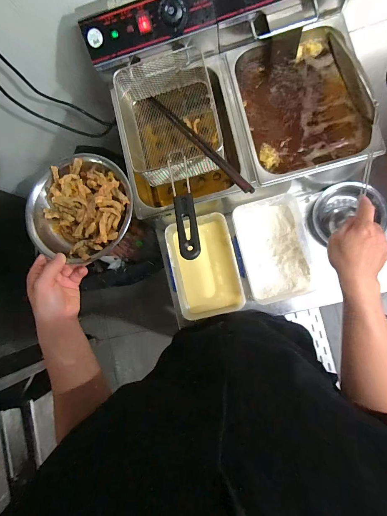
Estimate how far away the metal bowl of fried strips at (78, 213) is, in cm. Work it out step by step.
Endpoints: (80, 153), (80, 265)
Real size: about 17.6 cm
Apparent size = 265 - 153 = 112 px
Focal length: about 270 px
Depth = focal length * real size / apparent size = 270 * 17.6 / 112 = 42.4 cm
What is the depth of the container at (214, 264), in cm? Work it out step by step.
Endpoints: (199, 216), (222, 314)
Real size: about 26.3 cm
Apparent size = sqrt((222 - 199)^2 + (314 - 216)^2) = 101 px
Depth = focal length * real size / apparent size = 270 * 26.3 / 101 = 70.3 cm
